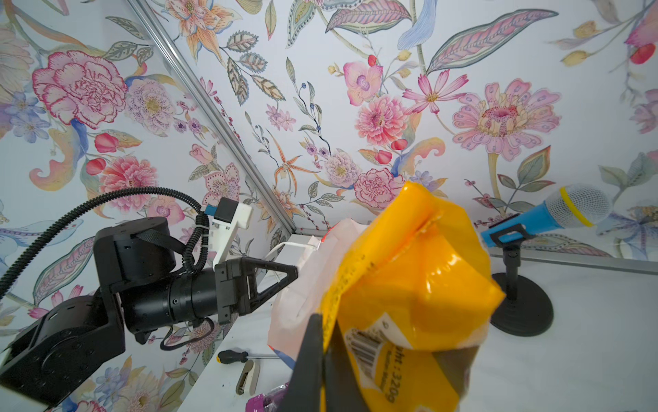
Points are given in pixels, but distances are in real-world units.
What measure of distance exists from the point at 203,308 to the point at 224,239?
3.24 inches

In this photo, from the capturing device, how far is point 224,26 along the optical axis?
54.5cm

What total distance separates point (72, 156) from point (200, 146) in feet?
0.929

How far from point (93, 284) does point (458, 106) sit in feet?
2.842

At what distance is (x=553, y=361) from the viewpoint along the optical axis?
371 millimetres

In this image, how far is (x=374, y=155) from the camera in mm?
582

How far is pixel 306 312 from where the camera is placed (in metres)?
0.329

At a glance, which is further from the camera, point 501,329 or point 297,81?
point 297,81

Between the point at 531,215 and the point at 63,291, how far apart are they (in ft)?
2.902

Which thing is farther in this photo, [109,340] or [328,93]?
[328,93]

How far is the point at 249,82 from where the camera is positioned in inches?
24.27

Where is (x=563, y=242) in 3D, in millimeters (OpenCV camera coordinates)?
(516, 95, 487)

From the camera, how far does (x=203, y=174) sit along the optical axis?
730mm

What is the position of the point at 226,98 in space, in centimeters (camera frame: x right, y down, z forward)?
(-28.3, -27.1, 69.4)

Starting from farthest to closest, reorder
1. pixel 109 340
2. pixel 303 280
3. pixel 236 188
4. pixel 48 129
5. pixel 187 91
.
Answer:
pixel 236 188, pixel 187 91, pixel 48 129, pixel 303 280, pixel 109 340

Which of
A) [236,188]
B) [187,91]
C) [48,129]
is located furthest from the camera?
[236,188]

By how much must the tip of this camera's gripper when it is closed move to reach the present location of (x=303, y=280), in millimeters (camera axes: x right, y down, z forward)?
(-24, 68, 249)

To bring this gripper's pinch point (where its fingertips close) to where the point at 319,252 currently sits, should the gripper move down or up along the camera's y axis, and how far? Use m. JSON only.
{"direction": "down", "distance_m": 0.031}

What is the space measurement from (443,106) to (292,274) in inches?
15.67

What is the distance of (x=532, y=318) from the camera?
1.345ft

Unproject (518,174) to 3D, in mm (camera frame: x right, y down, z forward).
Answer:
(392, -39, 456)

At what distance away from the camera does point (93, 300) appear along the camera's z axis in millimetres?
263

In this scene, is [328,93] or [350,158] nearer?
[328,93]

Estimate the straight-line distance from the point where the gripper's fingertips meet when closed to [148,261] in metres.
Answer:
0.249

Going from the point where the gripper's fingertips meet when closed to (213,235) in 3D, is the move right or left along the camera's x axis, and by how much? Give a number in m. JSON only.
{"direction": "left", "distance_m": 0.148}

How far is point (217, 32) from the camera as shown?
0.562m

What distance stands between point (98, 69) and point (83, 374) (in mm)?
625
